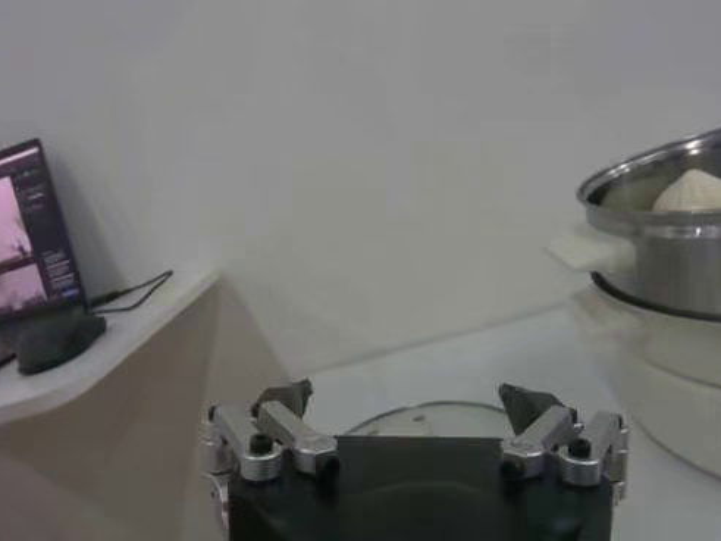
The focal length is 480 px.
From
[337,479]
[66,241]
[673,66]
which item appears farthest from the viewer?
[66,241]

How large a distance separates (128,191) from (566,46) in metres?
0.64

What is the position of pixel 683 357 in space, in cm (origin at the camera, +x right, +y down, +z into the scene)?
(23.3, 6.3, 33.3)

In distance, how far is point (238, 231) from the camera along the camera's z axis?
72.8 cm

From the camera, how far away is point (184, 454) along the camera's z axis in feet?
2.80

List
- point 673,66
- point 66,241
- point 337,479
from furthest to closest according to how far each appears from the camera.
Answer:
point 66,241, point 673,66, point 337,479

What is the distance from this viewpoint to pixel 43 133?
724 millimetres

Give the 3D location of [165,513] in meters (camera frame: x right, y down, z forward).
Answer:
(-0.355, 0.443, 0.895)

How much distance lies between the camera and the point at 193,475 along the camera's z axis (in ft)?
2.84

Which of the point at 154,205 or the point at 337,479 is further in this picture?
the point at 154,205

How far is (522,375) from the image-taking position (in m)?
0.58

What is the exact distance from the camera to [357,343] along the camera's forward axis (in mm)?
757

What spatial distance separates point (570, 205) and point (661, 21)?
0.25 metres

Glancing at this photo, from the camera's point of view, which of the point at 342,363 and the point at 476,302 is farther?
the point at 342,363

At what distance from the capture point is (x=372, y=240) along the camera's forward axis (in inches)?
27.86

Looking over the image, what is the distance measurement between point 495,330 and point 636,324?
1.151ft

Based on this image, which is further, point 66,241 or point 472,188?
point 66,241

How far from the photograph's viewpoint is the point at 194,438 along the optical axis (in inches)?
33.23

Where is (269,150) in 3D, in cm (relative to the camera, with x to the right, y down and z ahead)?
(-12.7, -16.8, 68.9)

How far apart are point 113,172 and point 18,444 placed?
543 mm

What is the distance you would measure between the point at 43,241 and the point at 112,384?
0.26 metres

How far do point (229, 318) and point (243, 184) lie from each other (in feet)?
0.69

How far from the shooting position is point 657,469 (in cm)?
38.7
